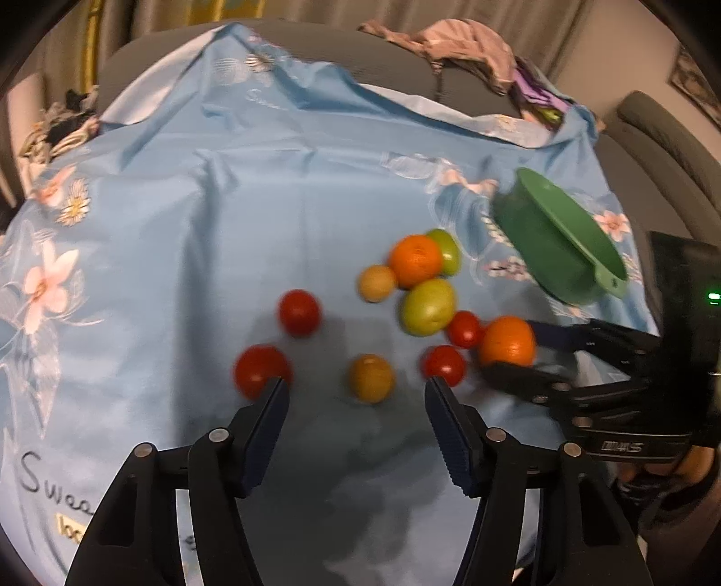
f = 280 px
the small yellow-brown fruit camera distance: 14.4 cm
the small yellow-brown fruit @ (371, 377) / the blue floral cloth @ (189, 252) distance: 13.7 cm
the red tomato @ (261, 372) / the orange @ (506, 341) distance: 14.7 cm
the small yellow-brown fruit grip opening: 2.6 cm
